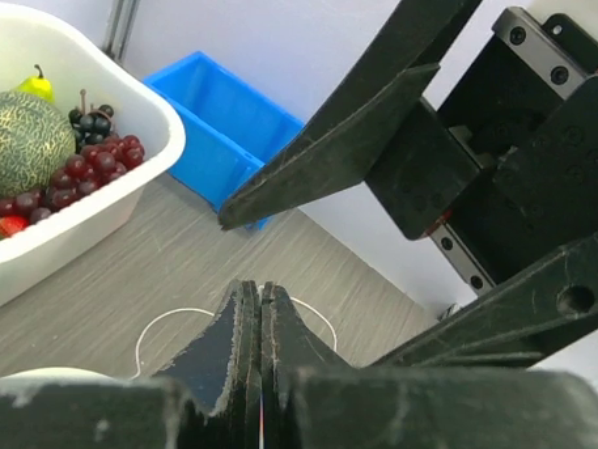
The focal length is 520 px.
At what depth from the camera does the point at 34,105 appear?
522mm

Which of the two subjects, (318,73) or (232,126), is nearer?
(318,73)

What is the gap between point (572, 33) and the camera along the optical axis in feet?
0.556

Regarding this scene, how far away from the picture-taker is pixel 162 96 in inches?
25.71

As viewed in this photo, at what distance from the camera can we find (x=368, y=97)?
7.28 inches

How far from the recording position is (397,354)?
0.527ft

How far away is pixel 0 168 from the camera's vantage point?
498mm

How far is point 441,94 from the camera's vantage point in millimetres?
688

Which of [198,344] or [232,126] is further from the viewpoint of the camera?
[232,126]

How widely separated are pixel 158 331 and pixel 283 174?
423 mm

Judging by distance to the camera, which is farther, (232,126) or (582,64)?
(232,126)

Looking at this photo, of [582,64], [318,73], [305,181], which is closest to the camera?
[582,64]

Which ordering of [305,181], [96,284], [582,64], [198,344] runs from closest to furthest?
[198,344] → [582,64] → [305,181] → [96,284]

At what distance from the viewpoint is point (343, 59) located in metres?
0.727

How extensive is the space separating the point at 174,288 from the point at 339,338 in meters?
0.227

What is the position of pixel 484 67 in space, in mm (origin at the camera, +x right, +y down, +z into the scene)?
(70, -59, 197)

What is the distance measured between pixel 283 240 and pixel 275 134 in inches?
6.44

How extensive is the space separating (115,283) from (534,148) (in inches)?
19.73

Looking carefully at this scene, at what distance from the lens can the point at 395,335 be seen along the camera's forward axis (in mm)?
733

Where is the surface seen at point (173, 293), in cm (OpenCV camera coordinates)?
(-14.9, 8.2, 60.3)

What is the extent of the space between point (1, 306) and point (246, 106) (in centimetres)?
44.3

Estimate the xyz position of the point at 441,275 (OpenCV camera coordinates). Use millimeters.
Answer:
(219, 79, 801)

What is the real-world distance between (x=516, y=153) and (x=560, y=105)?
2.1 cm
